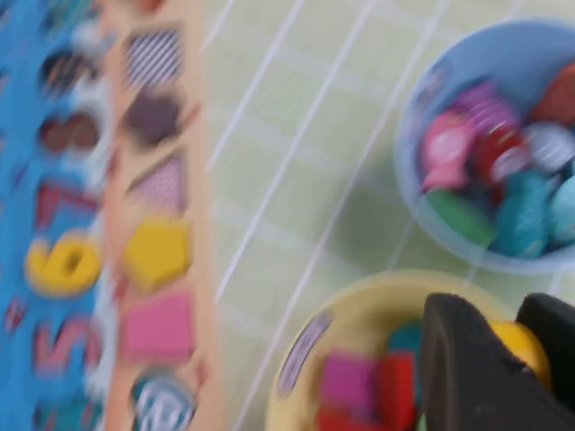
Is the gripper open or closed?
Partly open, around something yellow
How far is it from the yellow bowl at pixel (359, 314) over to the point at (109, 231), in inches?
approx. 6.3 in
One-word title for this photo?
Toys
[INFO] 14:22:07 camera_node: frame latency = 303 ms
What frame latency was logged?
The logged frame latency was 303 ms.
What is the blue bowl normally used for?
A bowl is normally used for holding food or small items.
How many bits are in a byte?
Eight bits
If I'm looking through this camera, how far away is the point at (58, 371), in inches?
approx. 12.4 in
Is the yellow bowl at pixel (359, 314) nearer than 8.2 in to the camera or not? Return a boolean.
false
